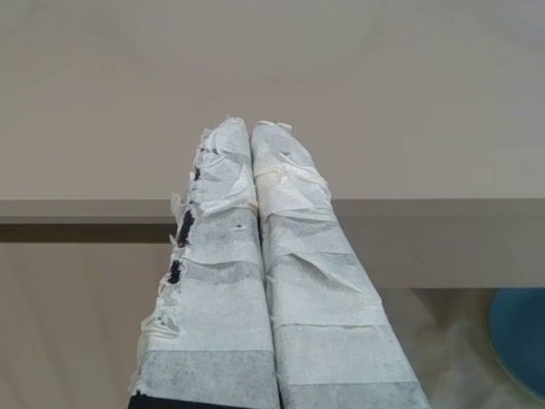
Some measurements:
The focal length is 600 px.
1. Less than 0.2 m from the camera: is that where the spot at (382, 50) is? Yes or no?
No.
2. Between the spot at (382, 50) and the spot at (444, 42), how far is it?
About 0.044 m.
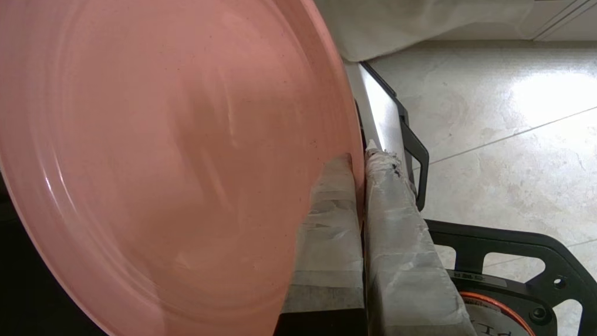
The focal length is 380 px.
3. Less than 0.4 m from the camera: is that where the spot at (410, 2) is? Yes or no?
No.
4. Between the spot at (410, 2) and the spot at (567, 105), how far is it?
About 0.560 m.
